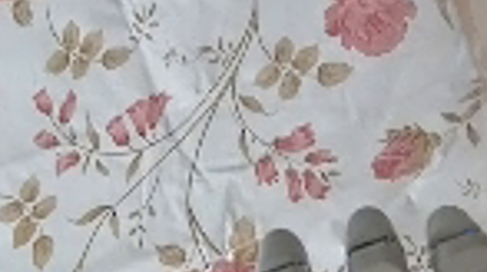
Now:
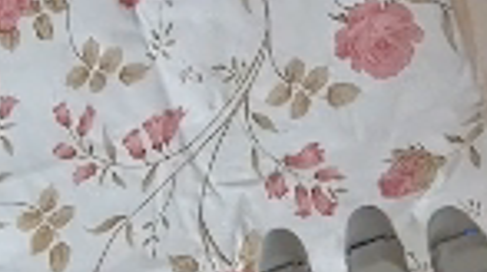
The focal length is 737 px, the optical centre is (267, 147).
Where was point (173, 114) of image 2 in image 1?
[158, 99]
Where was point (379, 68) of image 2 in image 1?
[371, 45]
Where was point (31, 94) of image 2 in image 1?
[10, 81]
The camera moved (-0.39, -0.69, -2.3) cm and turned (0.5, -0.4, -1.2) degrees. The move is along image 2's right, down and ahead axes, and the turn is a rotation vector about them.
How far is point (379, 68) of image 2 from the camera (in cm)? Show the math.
In image 1: (371, 45)
Lens distortion: small, but non-square pixels can throw off triangulation
Depth ≈ 57.1 cm
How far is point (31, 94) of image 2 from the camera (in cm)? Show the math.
In image 1: (10, 81)
Lens distortion: small, but non-square pixels can throw off triangulation
Depth ≈ 64.1 cm
